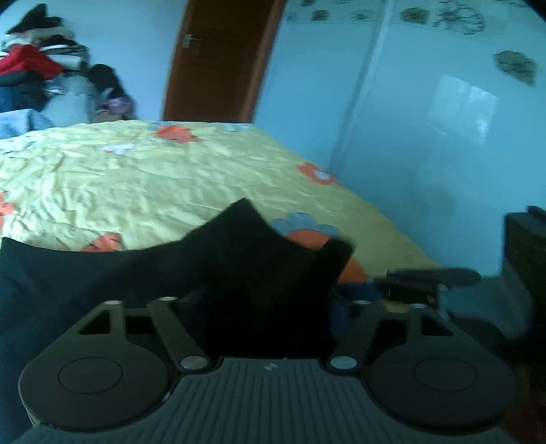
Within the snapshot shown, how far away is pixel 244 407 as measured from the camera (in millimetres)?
45

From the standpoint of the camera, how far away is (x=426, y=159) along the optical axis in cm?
60.5

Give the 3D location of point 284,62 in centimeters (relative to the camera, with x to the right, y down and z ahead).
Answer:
(7.3, -86.8, 112.0)

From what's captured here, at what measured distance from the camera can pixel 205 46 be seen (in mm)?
1818

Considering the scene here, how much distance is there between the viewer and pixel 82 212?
0.778 feet

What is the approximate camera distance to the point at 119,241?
22.3 cm

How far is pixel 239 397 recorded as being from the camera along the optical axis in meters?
0.048

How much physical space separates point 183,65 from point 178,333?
243.5 centimetres

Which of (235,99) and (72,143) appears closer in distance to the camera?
(72,143)

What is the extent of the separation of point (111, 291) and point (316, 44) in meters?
1.196

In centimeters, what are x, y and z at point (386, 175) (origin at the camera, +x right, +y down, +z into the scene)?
(36.7, -16.9, 73.0)

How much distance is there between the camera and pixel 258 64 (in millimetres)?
1231

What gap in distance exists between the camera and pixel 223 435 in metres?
0.037

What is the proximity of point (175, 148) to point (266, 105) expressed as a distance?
1.037 meters

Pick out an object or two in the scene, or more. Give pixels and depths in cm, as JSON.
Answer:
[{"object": "door", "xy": [221, 58], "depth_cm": 197.0}, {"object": "bed", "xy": [136, 178], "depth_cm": 32.3}]

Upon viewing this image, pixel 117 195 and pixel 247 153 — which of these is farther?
pixel 247 153

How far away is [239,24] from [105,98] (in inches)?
54.62

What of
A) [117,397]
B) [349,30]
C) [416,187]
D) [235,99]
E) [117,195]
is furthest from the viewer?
[235,99]
